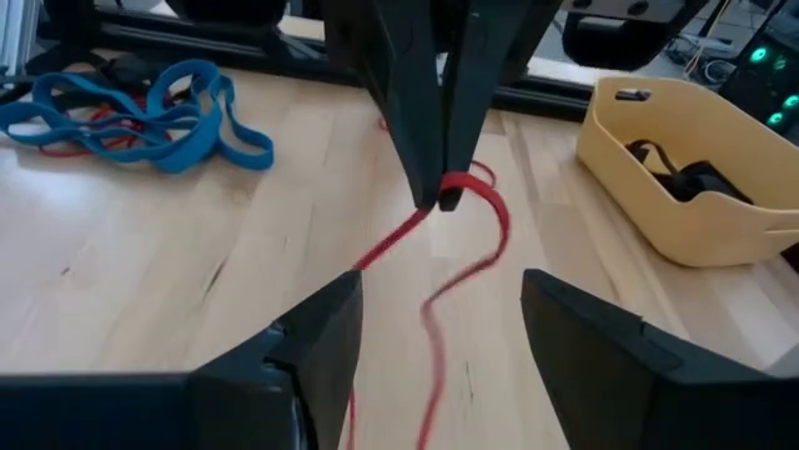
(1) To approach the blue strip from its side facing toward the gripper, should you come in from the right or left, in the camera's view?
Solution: Right.
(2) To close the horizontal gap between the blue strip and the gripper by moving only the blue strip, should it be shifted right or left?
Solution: Right.
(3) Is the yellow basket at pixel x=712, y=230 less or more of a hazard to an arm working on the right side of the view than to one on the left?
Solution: More.
